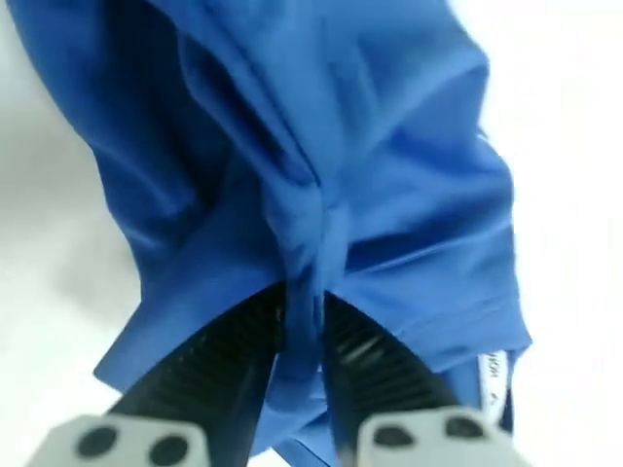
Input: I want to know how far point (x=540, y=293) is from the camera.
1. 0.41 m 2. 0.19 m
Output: 2.
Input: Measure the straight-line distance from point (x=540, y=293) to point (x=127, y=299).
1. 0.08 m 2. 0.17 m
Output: 2.
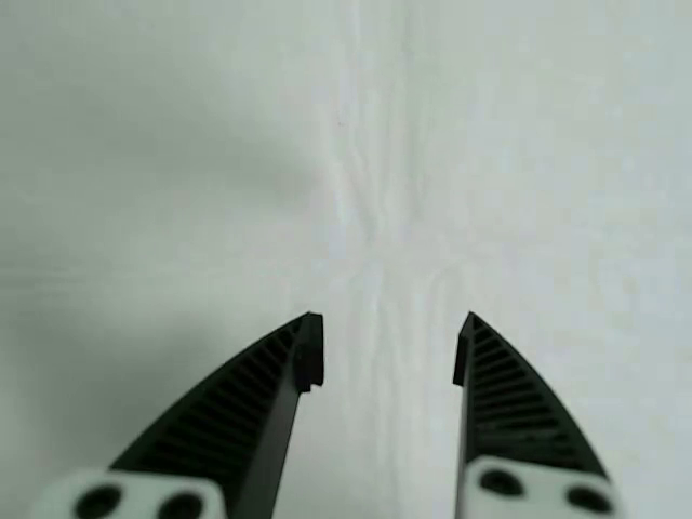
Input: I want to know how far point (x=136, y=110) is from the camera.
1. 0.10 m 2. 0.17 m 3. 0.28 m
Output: 2.
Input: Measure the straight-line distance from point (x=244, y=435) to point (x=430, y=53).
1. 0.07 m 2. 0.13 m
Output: 2.
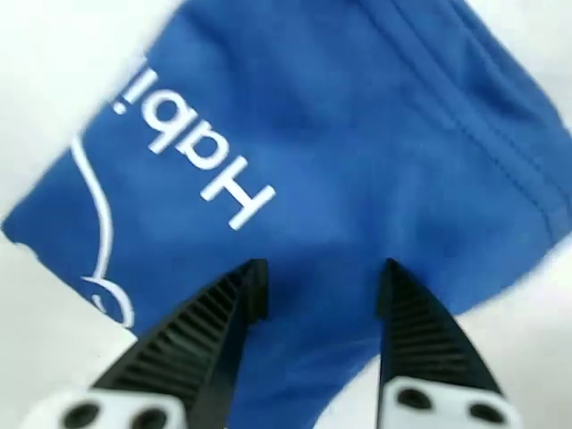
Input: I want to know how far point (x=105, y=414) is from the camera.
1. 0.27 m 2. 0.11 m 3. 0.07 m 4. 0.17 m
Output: 3.
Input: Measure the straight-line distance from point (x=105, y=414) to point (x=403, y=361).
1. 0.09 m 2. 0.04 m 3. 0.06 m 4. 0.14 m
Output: 3.
